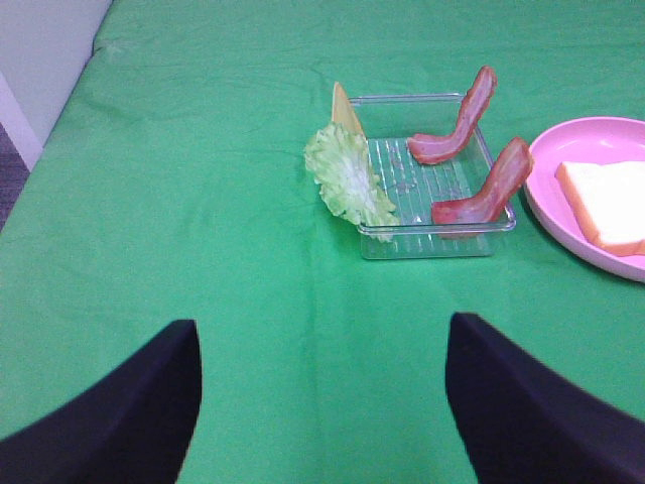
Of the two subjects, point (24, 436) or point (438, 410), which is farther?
point (438, 410)

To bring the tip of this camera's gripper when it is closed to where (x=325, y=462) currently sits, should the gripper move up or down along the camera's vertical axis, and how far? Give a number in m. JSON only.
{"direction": "down", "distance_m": 0.131}

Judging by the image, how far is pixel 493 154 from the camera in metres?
0.548

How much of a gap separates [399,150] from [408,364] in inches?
9.99

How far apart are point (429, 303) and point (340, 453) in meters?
0.143

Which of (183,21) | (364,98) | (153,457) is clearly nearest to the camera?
(153,457)

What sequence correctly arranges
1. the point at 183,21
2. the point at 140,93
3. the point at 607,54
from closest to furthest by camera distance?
the point at 140,93, the point at 607,54, the point at 183,21

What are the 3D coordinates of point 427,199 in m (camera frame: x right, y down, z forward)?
(0.109, -0.021, 0.502)

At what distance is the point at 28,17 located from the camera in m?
0.551

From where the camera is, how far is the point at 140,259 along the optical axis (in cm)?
45.1

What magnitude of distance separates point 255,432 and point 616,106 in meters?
0.557

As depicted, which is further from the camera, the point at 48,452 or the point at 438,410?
the point at 438,410

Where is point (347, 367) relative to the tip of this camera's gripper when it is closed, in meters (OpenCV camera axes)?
(0.021, 0.081, 0.260)

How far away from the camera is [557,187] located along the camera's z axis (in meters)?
0.504

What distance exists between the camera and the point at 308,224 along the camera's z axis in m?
0.480

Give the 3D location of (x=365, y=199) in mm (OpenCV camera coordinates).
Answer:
(40, -18, 440)

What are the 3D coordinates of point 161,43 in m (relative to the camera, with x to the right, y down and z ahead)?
(-0.224, -0.249, 0.708)

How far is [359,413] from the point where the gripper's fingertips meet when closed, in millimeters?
261

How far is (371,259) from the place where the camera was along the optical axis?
0.450 metres

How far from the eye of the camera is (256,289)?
428mm

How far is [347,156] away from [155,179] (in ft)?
0.684

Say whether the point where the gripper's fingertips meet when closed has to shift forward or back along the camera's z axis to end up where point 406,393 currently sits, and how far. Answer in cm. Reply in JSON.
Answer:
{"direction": "forward", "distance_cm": 24.6}

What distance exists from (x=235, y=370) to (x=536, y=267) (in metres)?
0.275

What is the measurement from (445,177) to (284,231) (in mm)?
181

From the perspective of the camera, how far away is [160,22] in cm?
74.9

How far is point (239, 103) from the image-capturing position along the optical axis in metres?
0.613

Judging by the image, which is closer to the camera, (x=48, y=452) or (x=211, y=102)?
(x=48, y=452)
